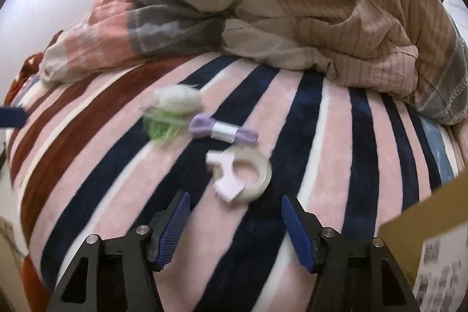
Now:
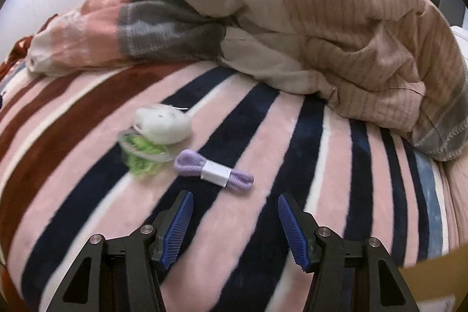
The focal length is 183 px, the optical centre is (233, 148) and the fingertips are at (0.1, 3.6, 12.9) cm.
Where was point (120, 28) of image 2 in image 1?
[130, 31]
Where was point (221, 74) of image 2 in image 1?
[225, 61]
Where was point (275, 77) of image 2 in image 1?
[273, 56]
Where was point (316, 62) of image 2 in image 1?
[309, 38]
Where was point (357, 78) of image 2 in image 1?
[350, 48]
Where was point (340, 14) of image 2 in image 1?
out of view
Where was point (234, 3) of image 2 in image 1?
out of view
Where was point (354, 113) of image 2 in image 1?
[352, 80]
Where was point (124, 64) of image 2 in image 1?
[136, 62]
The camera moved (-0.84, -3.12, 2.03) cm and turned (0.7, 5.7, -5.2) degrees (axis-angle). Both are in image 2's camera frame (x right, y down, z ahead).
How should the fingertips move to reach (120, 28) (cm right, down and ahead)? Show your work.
Same point in image 1: (130, 31)
Lens distortion: too large to triangulate
Depth by eye ≈ 17.5 cm
Right of the camera ≈ -15.7 cm
Down from the camera ≈ -16.6 cm
Offset = (right, down, depth) - fingertips = (-15.7, -16.6, 17.5) - (0.1, 3.6, 12.9) = (-15.8, -20.2, 4.6) cm
Between the fingers? no
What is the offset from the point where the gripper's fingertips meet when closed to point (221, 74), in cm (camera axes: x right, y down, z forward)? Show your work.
Same point in image 1: (225, 61)
Lens distortion: too large to triangulate
Depth by eye ≈ 23.8 cm
Right of the camera ≈ -1.6 cm
Down from the camera ≈ -10.3 cm
Offset = (right, down, depth) - fingertips = (-1.6, -10.3, 23.8) - (0.1, 3.6, 12.9) = (-1.7, -13.9, 10.9) cm
Between the fingers? no
